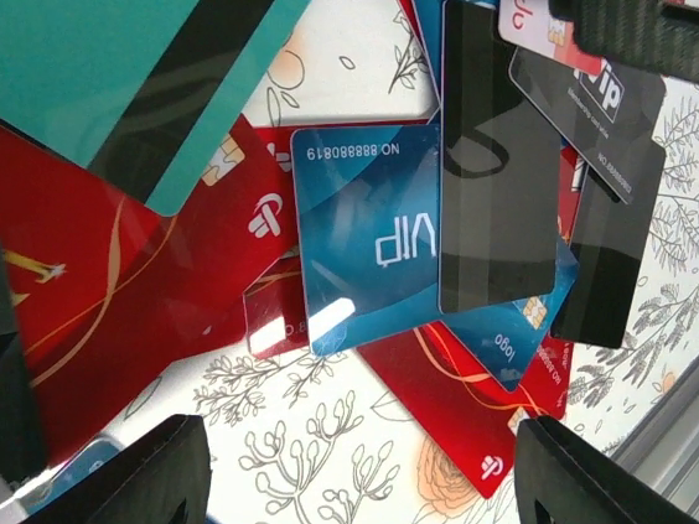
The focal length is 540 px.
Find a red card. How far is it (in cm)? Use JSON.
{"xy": [130, 278], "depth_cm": 10.8}
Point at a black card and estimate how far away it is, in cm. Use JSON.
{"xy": [500, 172], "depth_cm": 16.1}
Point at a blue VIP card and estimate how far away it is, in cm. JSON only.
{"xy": [364, 166], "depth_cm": 13.3}
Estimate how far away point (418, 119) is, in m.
0.145
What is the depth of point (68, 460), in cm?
10.6
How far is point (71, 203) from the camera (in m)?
0.100
